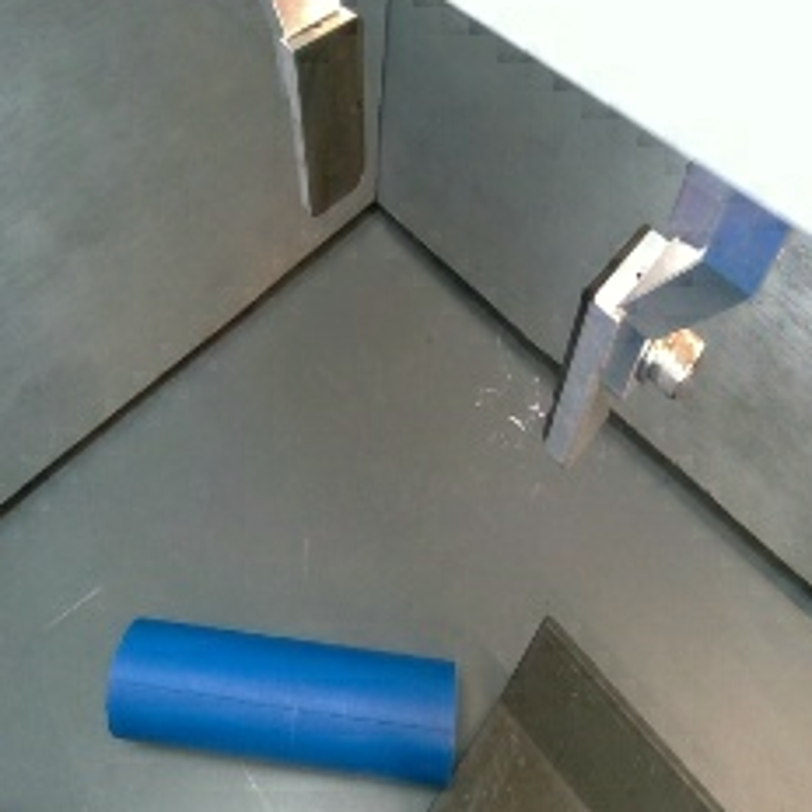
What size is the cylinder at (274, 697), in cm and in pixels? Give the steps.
Physical size: about 14.7 cm
Endpoints: (114, 673), (453, 724)
Apparent size = sqrt((453 - 114)^2 + (724 - 673)^2) = 343 px
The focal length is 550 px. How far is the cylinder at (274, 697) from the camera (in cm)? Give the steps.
Distance from the camera = focal length * physical size / apparent size = 550 * 14.7 / 343 = 23.6 cm
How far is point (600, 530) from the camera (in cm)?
30.9
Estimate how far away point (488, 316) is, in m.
0.383
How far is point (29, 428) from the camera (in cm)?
31.3
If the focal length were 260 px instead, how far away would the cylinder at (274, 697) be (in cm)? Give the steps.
Distance from the camera = focal length * physical size / apparent size = 260 * 14.7 / 343 = 11.1 cm
